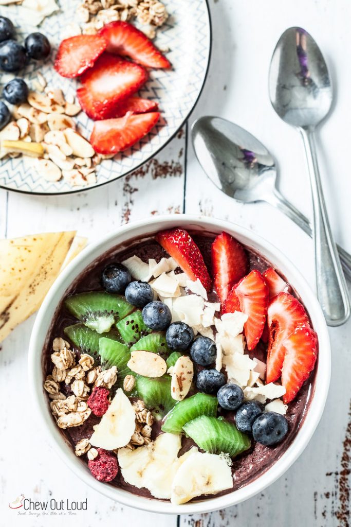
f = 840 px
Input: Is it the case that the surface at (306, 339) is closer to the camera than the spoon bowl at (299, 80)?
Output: yes
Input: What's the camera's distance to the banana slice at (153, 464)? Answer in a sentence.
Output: The distance from the camera to the banana slice at (153, 464) is 410 millimeters.
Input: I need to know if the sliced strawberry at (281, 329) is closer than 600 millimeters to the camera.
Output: yes
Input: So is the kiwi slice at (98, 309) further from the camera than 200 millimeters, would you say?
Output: yes
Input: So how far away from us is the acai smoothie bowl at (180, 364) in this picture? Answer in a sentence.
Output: In camera coordinates, the acai smoothie bowl at (180, 364) has a depth of 412 millimeters.
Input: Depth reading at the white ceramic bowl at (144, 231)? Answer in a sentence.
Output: From the lens, the white ceramic bowl at (144, 231) is about 423 millimeters away.
